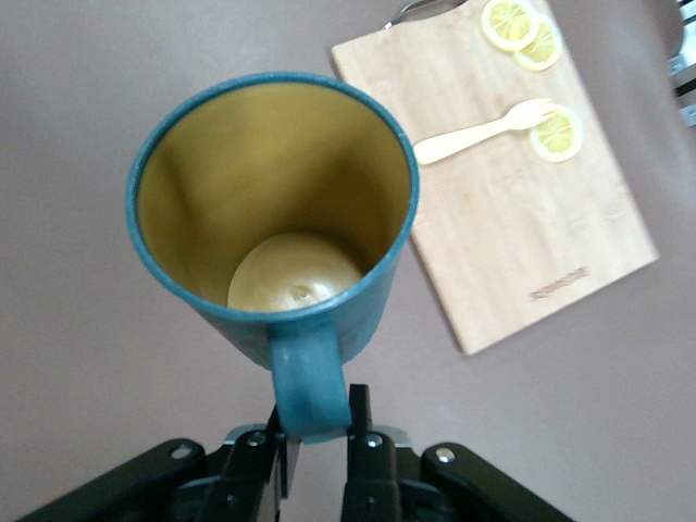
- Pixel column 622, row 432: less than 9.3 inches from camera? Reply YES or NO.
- NO
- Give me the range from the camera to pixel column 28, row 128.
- I'd estimate 14.8 inches.
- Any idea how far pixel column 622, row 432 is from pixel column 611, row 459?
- Around 1.2 inches.
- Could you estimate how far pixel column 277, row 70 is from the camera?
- Looks like 16.2 inches.
